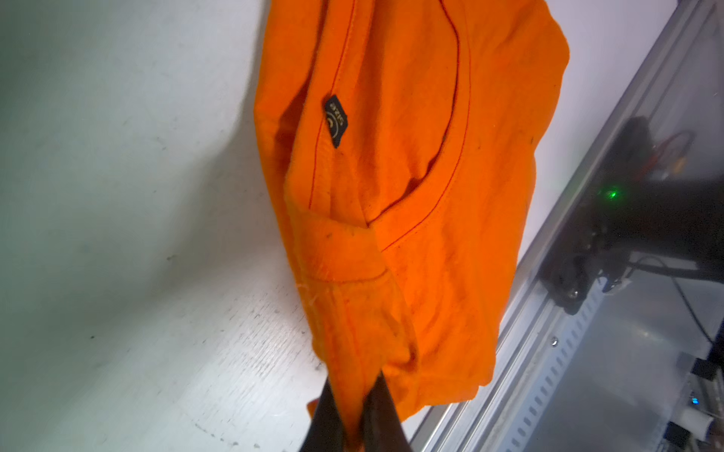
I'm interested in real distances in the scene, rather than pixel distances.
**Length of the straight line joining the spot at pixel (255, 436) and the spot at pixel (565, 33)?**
around 35.2 centimetres

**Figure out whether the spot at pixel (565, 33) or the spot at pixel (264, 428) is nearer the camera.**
the spot at pixel (264, 428)

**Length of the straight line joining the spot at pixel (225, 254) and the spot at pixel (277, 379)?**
around 7.4 centimetres

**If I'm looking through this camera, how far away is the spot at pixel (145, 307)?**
around 11.4 centimetres

